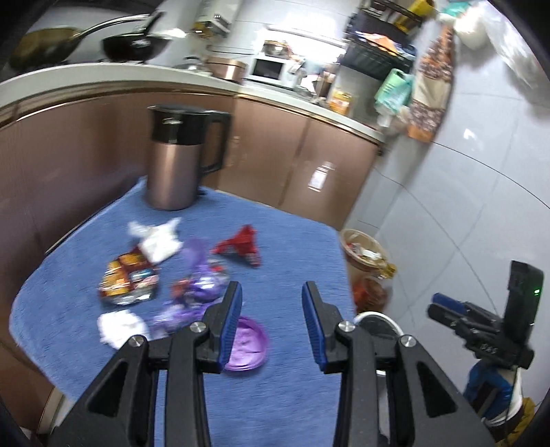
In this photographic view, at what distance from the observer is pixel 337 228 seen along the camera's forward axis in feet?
4.63

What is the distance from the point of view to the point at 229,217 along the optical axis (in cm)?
51.5

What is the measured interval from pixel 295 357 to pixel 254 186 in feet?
3.94

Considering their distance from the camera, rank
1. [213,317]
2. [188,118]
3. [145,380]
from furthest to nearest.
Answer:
[188,118] → [213,317] → [145,380]

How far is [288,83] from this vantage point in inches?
53.66

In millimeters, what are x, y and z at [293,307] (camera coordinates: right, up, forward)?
(37, -130, 344)

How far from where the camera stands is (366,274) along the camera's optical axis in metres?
0.88

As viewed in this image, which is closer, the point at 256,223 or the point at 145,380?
the point at 145,380

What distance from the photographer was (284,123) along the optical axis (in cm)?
111.0

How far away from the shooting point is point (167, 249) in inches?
13.80

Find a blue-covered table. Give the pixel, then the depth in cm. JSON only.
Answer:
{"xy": [282, 241], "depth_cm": 49.5}

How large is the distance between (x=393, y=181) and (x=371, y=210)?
0.707 ft

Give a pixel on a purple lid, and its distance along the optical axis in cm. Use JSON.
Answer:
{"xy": [246, 344], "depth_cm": 26.0}

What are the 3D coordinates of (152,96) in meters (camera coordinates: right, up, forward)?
(-0.349, 0.396, 0.450)

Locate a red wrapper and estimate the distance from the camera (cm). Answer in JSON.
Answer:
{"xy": [241, 245], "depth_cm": 37.7}

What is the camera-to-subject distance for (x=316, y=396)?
217 millimetres

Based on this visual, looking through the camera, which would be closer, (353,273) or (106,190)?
(106,190)

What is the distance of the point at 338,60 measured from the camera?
117.1 centimetres

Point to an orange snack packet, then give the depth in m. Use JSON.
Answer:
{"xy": [127, 279], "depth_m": 0.263}

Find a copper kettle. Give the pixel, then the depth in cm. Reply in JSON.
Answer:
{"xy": [179, 158], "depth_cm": 41.5}

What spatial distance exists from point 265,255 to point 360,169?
100.8 centimetres

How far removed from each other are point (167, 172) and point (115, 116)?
0.23m
